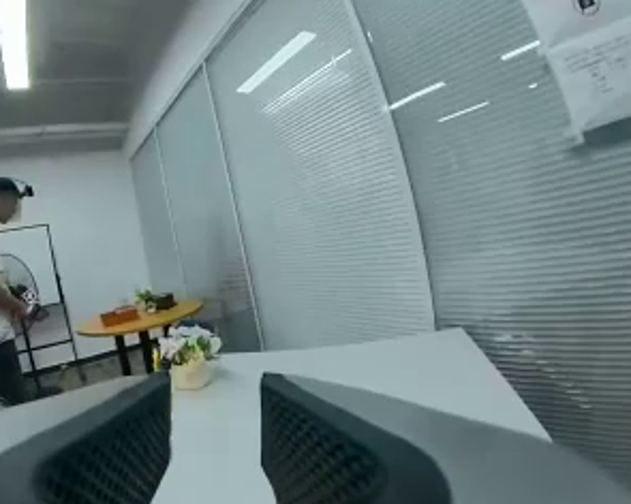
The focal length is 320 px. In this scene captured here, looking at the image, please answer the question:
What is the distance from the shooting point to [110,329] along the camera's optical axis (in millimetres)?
1932

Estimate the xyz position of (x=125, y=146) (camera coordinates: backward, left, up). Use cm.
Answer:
(-369.0, 250.9, 144.4)

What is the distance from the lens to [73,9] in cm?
210.6

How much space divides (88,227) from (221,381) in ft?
11.73

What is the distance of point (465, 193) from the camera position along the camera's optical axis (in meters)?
1.05

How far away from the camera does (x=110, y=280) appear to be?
3519mm

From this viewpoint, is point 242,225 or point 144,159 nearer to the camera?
point 242,225

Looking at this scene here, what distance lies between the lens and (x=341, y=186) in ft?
4.59

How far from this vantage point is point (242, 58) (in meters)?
1.64

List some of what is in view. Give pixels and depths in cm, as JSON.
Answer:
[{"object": "round orange table", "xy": [137, 315], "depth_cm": 225.4}]

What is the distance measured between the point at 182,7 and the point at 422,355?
2.73m

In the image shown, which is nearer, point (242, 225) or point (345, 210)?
point (345, 210)

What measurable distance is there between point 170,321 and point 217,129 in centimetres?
138.6

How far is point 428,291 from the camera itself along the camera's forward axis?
3.979 ft

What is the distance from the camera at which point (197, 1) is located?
1.81 metres

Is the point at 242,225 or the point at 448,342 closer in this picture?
the point at 448,342

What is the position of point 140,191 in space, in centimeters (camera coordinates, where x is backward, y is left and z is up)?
(-352.3, 212.8, 75.0)

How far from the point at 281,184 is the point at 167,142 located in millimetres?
1643
